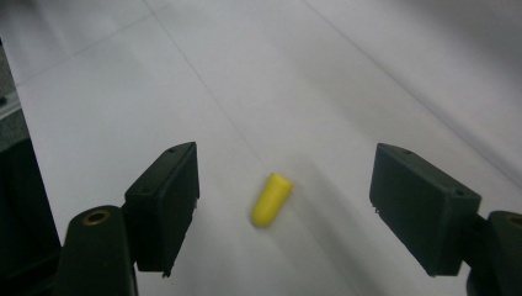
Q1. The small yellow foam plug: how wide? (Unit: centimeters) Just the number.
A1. 1.0

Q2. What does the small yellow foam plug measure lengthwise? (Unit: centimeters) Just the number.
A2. 2.5

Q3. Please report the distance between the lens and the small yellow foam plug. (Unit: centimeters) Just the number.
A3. 12.5

